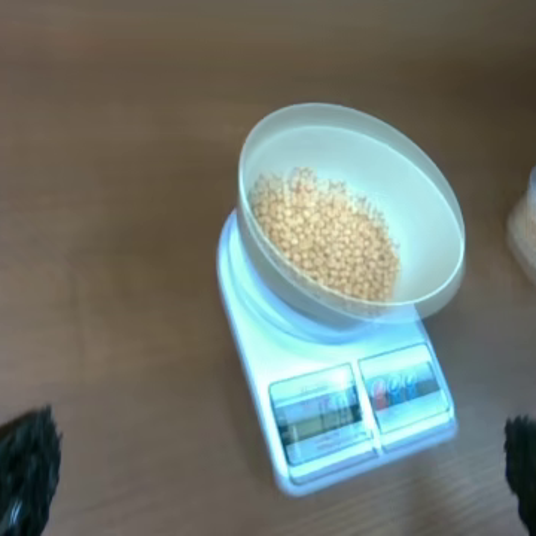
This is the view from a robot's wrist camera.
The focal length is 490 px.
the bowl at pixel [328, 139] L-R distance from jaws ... right by 2.6 cm
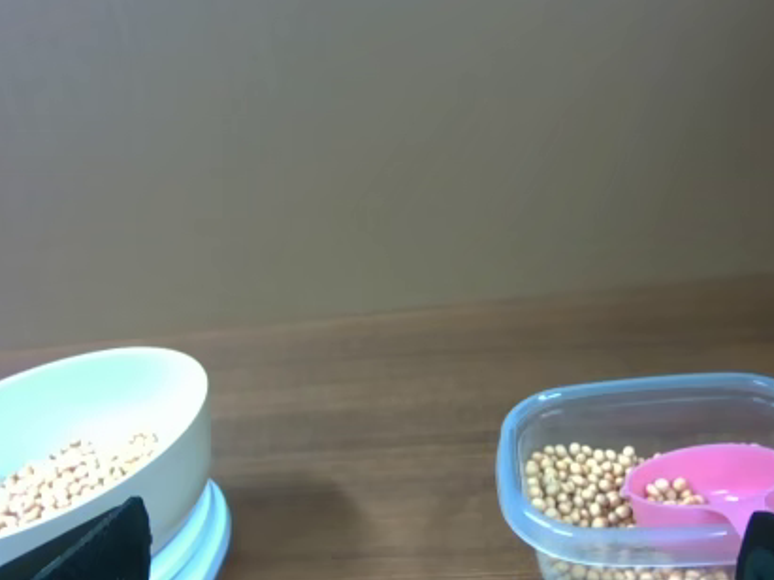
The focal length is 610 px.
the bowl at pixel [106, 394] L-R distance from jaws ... left by 21.6 cm
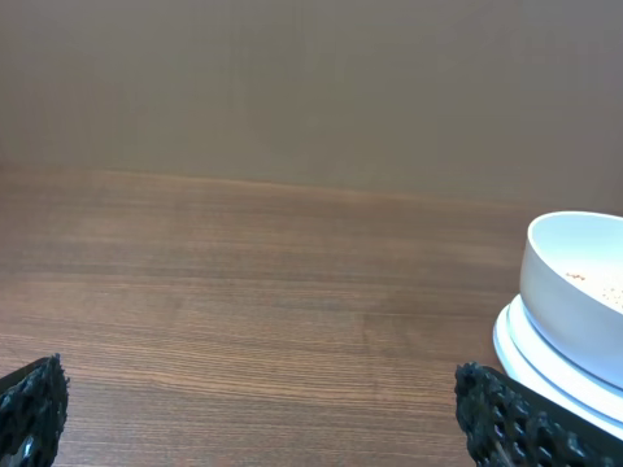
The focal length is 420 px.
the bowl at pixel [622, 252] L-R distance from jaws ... right by 29.6 cm
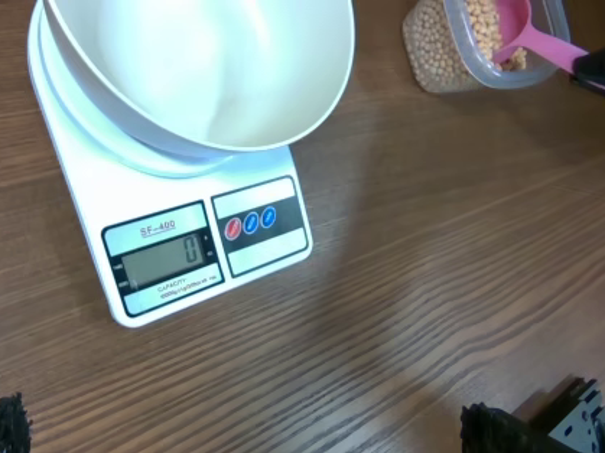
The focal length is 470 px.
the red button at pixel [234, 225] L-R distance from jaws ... left by 1.4 cm
